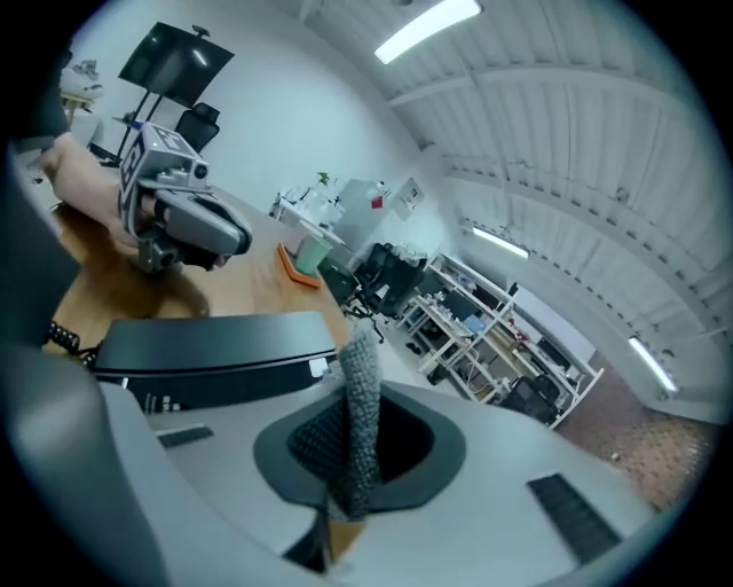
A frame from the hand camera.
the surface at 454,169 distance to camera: 109.5 inches.
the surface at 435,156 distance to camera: 105.1 inches.
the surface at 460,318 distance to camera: 112.1 inches.
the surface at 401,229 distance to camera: 128.6 inches.
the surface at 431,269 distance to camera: 159.0 inches.
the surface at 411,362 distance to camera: 99.5 inches.
